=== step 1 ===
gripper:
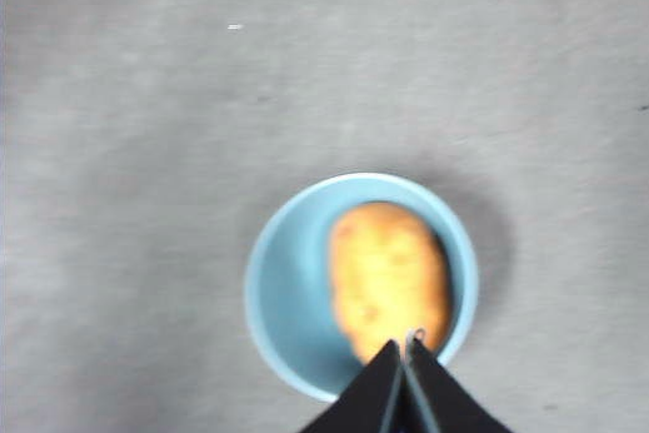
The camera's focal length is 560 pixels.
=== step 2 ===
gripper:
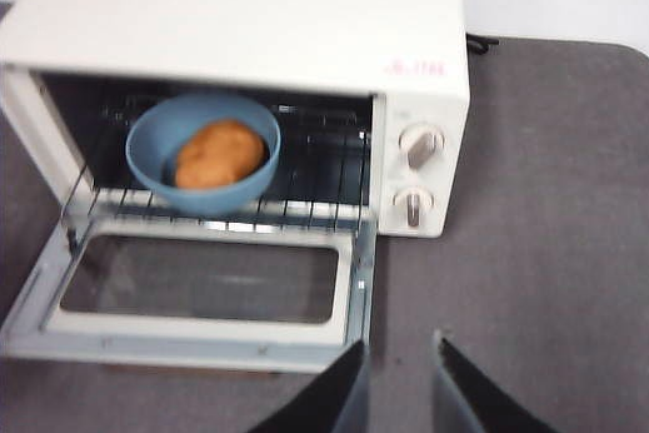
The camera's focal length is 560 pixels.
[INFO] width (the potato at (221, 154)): 7 centimeters
